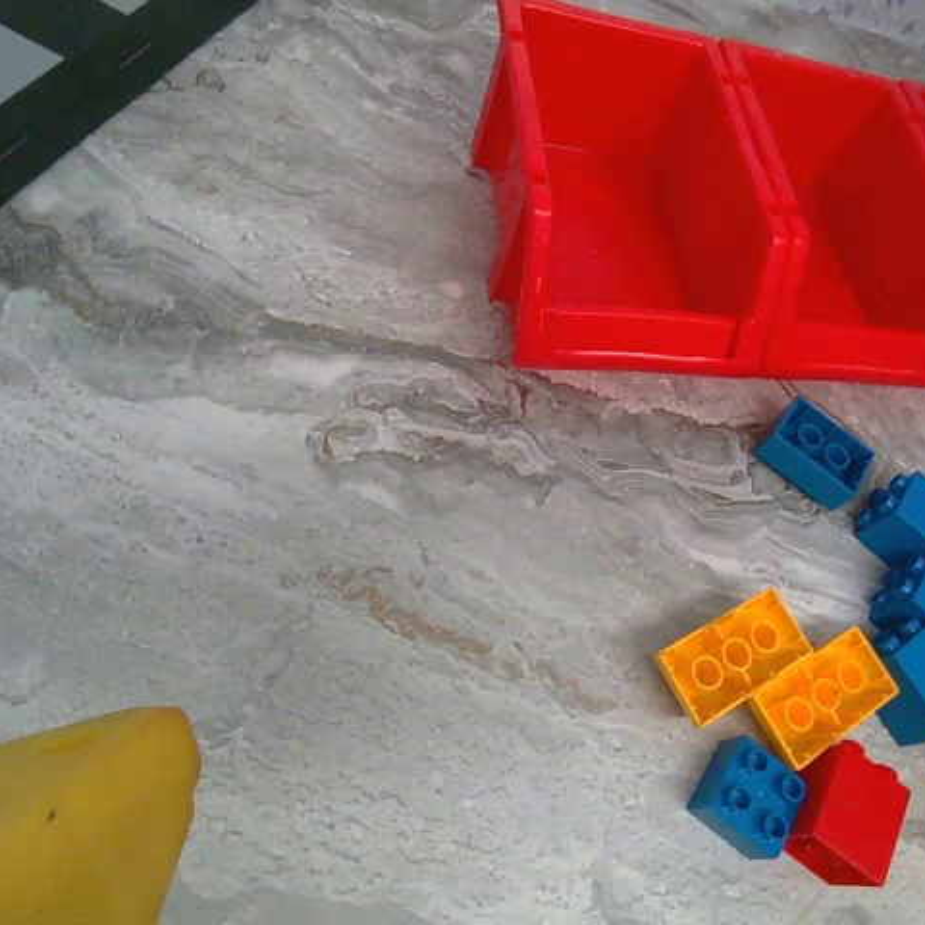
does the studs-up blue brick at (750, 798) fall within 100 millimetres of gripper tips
No

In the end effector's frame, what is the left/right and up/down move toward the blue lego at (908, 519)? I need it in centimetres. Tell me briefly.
Go 15.7 centimetres to the right and 10.1 centimetres down.

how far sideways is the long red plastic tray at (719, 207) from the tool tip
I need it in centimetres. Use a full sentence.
To line the gripper up with the long red plastic tray at (719, 207), it needs to move 7.3 centimetres to the right.

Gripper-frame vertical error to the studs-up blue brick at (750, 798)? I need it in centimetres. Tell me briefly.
Shift 15.6 centimetres down.

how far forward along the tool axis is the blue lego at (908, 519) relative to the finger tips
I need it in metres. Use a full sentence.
The along-axis distance from the fingertips to the blue lego at (908, 519) works out to 0.236 metres.

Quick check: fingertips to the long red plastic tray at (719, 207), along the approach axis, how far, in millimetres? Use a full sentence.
Only counting the approach direction, the long red plastic tray at (719, 207) is forward of the fingertip plane by 322 millimetres.

